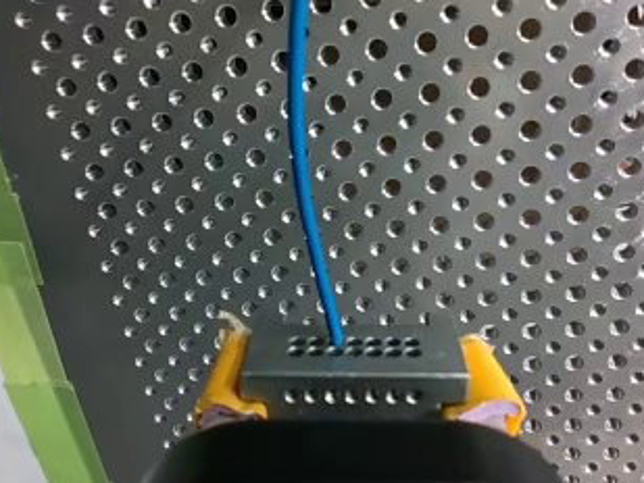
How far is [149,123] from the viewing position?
0.286m

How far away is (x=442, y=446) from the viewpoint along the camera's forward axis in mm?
78

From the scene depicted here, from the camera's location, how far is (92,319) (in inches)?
13.43

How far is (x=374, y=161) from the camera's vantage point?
275 millimetres

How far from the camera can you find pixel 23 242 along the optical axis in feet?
1.069

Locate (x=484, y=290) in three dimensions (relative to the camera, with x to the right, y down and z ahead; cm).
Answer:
(7.9, 2.4, 30.1)

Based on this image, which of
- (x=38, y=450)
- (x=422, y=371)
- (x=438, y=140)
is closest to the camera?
(x=422, y=371)

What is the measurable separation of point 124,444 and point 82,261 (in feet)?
0.406

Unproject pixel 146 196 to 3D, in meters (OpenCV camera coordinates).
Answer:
(-0.083, -0.021, 0.302)

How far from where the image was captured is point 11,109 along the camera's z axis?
0.294 meters

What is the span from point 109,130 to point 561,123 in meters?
0.196

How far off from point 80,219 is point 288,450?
0.266 metres

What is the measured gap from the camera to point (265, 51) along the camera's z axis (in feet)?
0.861

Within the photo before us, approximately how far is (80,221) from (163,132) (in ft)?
0.222

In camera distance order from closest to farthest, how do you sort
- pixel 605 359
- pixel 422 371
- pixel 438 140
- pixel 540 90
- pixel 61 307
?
pixel 422 371, pixel 540 90, pixel 438 140, pixel 605 359, pixel 61 307

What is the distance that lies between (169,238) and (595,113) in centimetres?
19.9

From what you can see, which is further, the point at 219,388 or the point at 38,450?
the point at 38,450

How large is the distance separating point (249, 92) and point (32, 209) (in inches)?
5.06

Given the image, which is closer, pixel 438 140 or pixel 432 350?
pixel 432 350

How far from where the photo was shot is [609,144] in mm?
255

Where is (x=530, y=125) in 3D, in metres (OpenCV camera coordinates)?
(0.086, -0.048, 0.258)

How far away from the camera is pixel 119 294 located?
1.084 feet

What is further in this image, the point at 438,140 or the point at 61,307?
the point at 61,307
